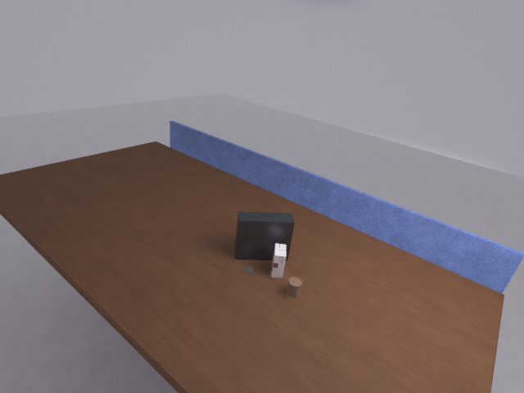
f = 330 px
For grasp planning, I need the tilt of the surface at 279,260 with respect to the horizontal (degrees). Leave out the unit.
90
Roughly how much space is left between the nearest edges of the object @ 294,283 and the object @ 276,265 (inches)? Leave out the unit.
1.7
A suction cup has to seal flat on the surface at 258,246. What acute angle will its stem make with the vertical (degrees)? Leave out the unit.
90
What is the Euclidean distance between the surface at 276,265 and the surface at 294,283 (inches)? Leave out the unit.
3.3
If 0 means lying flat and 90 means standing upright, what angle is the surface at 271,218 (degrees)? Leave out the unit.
2
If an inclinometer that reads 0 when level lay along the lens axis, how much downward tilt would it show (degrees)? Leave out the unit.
27
